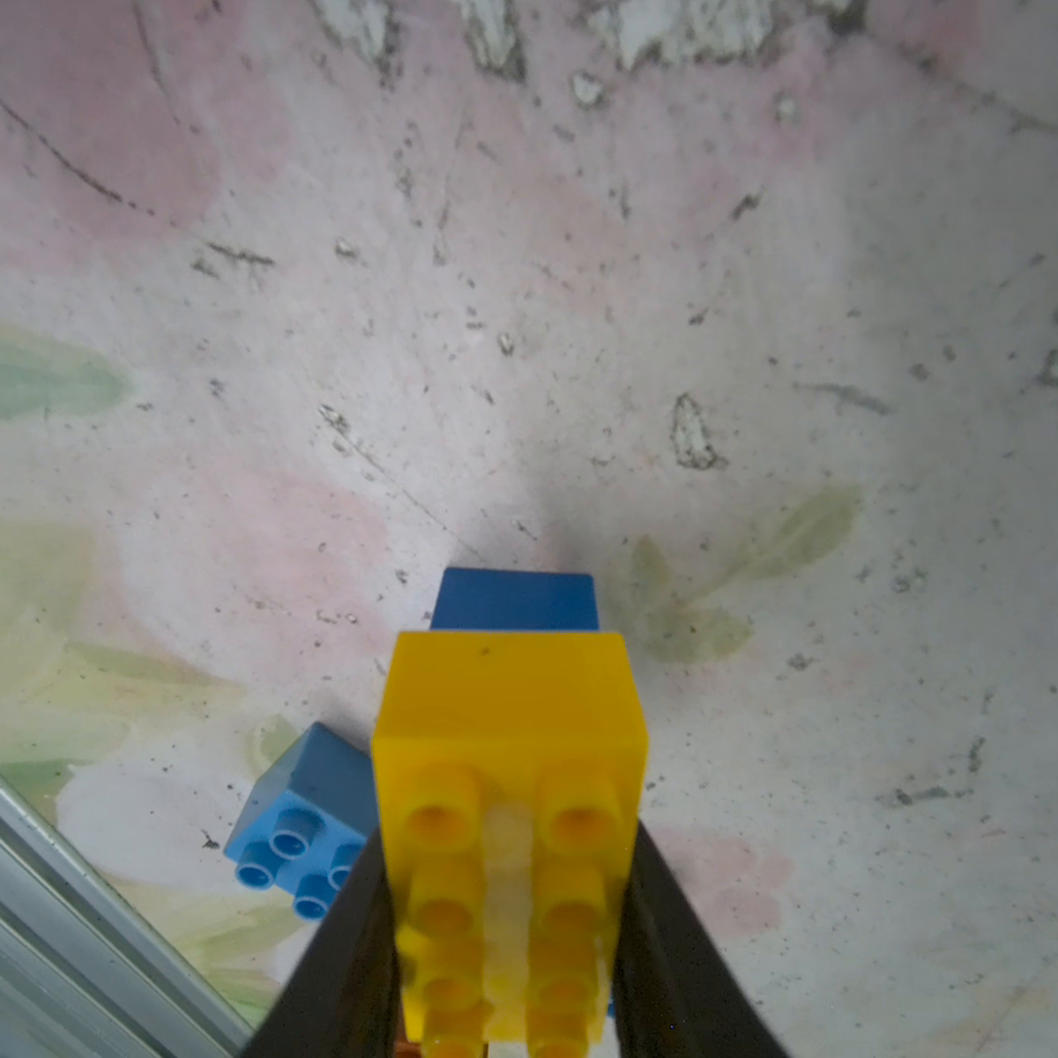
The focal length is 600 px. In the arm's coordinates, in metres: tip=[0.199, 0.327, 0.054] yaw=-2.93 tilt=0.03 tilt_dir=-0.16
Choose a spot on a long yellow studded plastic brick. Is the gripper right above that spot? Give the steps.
Long yellow studded plastic brick: pixel (510, 704)
Going straight down, the gripper lands at: (500, 858)
Gap right in the image ~ 0.001 m
Gap up in the image ~ 0.035 m
Image right, in the arm's axes = (cos(yaw), sin(yaw)) = (cos(-2.93), sin(-2.93)) = (-0.978, -0.210)
Image up, in the arm's axes = (-sin(yaw), cos(yaw)) = (0.210, -0.978)
Move = gap right * image right + gap up * image up = 0.001 * (-0.978, -0.210) + 0.035 * (0.210, -0.978) = (0.006, -0.034) m
New position = tip + move = (0.199, 0.327) + (0.006, -0.034) = (0.205, 0.293) m
Distance to move = sqrt(0.006**2 + (-0.034)**2) = 0.035 m
Lined up (within 0.02 m)? 0.035 >= 0.02, so no
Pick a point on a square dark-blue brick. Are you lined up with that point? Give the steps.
Square dark-blue brick: pixel (516, 600)
Going straight down, the gripper lands at: (500, 858)
Gap right in the image ~ 0.001 m
Gap up in the image ~ 0.021 m
Image right, in the arm's axes = (cos(yaw), sin(yaw)) = (cos(-2.93), sin(-2.93)) = (-0.978, -0.210)
Image up, in the arm's axes = (-sin(yaw), cos(yaw)) = (0.210, -0.978)
Move = gap right * image right + gap up * image up = 0.001 * (-0.978, -0.210) + 0.021 * (0.210, -0.978) = (0.003, -0.021) m
New position = tip + move = (0.199, 0.327) + (0.003, -0.021) = (0.202, 0.306) m
Distance to move = sqrt(0.003**2 + (-0.021)**2) = 0.021 m
Lined up (within 0.02 m)? 0.021 >= 0.02, so no
